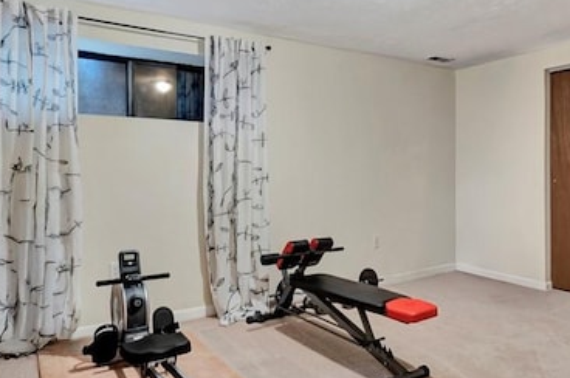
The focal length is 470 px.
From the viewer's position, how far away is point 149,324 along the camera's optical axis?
9.07ft

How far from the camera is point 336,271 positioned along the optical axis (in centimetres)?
443

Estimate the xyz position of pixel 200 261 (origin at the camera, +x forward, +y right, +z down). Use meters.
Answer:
(3.73, -0.66, 0.56)

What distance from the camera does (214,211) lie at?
3623 mm

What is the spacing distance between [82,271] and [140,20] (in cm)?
182

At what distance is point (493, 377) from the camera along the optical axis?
2614 millimetres

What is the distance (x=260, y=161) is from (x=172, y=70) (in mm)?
1013

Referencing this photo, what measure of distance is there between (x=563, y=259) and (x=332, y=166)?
235cm

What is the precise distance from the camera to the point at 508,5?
10.5 feet

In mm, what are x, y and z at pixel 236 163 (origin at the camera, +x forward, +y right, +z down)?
(3687, -379, -207)

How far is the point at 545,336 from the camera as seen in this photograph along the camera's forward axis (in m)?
3.21

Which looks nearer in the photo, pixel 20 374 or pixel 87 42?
pixel 20 374

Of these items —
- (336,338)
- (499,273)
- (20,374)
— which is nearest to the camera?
(20,374)

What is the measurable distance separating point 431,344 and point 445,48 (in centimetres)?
273

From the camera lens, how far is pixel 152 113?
3.62 metres

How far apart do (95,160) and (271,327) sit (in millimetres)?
1735

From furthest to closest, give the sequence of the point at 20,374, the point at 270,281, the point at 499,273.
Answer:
the point at 499,273
the point at 270,281
the point at 20,374

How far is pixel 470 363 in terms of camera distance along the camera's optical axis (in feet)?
9.16

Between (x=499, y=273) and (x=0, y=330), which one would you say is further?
(x=499, y=273)

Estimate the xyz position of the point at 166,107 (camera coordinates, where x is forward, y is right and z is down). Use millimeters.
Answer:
(3677, -926, -644)

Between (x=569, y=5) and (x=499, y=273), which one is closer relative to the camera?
(x=569, y=5)

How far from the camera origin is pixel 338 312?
9.93ft

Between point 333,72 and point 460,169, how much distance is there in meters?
1.94
